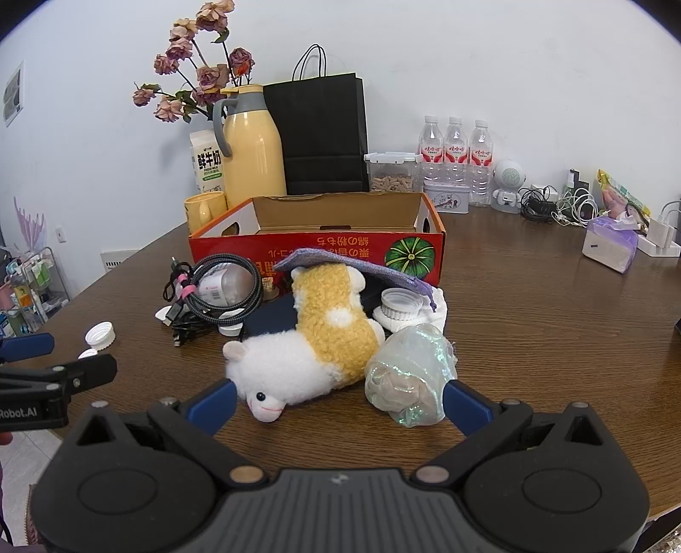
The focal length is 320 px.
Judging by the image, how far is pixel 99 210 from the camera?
3.376ft

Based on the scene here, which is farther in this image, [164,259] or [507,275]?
[164,259]

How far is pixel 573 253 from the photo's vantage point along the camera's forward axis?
1.546 feet

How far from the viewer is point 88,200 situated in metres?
1.015

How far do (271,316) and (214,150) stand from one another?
60.3 cm

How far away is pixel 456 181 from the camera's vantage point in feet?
2.289

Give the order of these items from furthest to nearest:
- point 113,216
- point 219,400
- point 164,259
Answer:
1. point 113,216
2. point 164,259
3. point 219,400

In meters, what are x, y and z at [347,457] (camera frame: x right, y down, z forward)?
(0.003, 0.100, 0.194)

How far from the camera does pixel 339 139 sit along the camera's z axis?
25.71 inches

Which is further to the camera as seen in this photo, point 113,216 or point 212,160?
point 113,216

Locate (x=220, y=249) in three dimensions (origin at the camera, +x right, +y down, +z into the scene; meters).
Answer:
(-0.159, -0.076, 0.389)

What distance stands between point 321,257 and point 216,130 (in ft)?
1.536

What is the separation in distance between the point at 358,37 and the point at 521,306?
0.754 m

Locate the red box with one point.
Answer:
(319,243)

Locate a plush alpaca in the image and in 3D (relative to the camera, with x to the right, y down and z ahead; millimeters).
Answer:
(315,340), at (-18, 24, 221)

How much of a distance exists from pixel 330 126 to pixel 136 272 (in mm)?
518

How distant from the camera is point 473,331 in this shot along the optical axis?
30.0cm

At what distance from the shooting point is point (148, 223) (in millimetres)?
1019

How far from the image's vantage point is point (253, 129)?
22.05 inches
